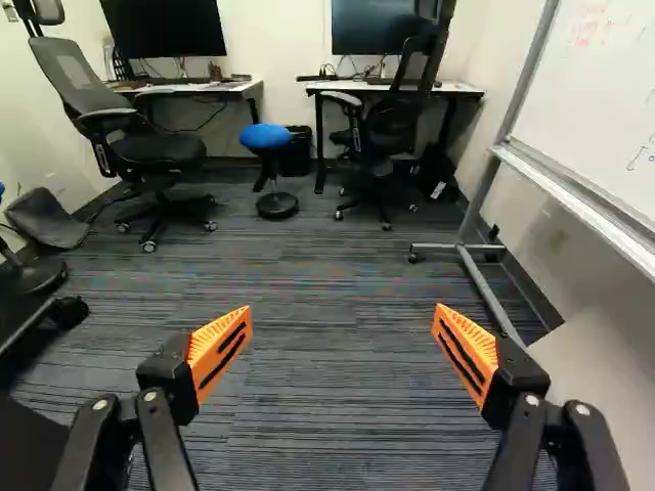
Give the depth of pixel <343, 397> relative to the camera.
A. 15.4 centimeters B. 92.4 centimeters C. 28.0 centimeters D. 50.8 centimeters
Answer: B
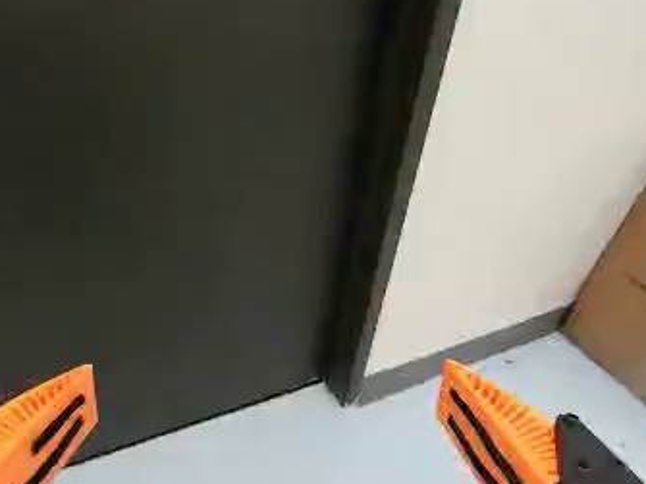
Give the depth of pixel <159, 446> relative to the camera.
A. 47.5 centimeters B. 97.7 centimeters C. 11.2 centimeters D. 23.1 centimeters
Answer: B
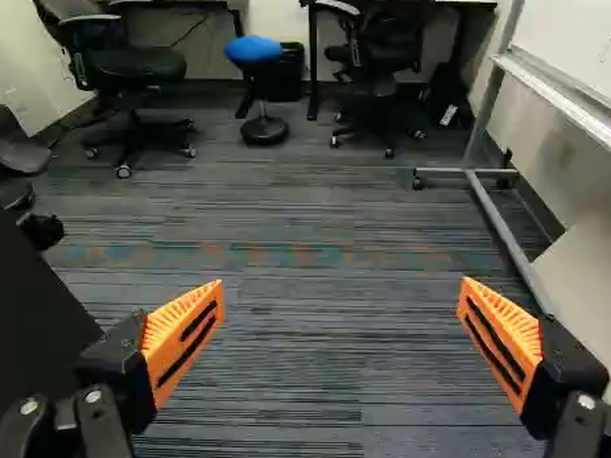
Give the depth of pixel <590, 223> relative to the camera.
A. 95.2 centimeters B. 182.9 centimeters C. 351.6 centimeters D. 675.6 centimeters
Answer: A
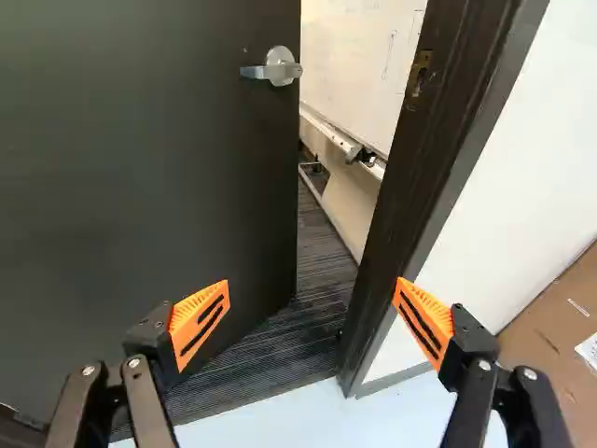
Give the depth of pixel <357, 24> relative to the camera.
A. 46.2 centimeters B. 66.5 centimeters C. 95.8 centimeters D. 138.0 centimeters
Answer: C
